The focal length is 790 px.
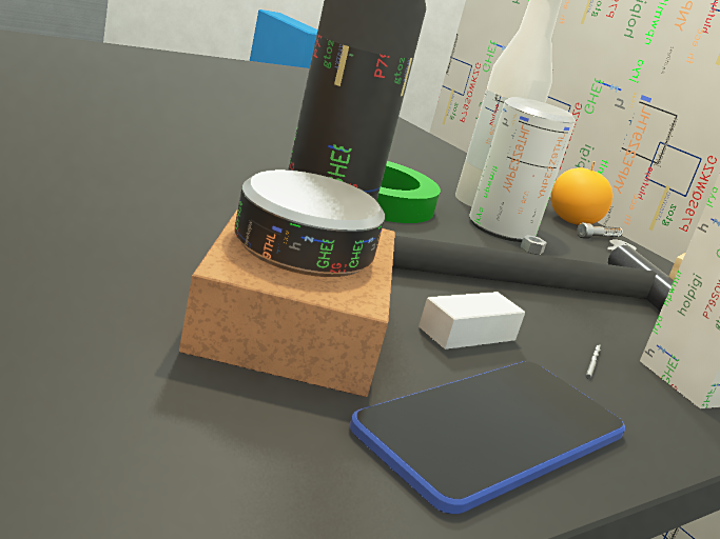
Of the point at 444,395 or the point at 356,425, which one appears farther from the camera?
the point at 444,395

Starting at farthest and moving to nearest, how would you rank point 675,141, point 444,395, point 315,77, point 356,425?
1. point 675,141
2. point 315,77
3. point 444,395
4. point 356,425

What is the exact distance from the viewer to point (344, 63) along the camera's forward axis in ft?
1.870

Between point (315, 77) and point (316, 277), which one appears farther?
point (315, 77)

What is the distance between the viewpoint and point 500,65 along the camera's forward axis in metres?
0.761

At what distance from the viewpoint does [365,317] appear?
0.410m

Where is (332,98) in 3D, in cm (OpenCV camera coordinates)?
(-2.0, -12.7, 58.1)

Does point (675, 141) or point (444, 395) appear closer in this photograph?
point (444, 395)

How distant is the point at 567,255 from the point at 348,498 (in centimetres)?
44.7

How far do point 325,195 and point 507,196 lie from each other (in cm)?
29.6

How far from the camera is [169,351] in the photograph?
424 millimetres

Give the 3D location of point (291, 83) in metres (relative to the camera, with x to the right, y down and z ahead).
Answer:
(-0.102, -0.276, 1.165)

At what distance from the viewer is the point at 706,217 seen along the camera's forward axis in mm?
507

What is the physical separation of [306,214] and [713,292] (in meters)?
0.269

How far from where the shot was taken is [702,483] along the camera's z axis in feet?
1.412

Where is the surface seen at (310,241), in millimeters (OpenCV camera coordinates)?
(-27, -15, 426)

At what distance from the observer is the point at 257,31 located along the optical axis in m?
2.534

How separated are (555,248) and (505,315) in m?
0.246

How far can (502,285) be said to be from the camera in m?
0.625

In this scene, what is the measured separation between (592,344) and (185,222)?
0.311 metres

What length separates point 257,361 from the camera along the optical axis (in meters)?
0.424

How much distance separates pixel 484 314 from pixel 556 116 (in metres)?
0.258

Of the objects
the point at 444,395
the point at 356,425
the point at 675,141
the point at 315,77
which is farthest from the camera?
the point at 675,141
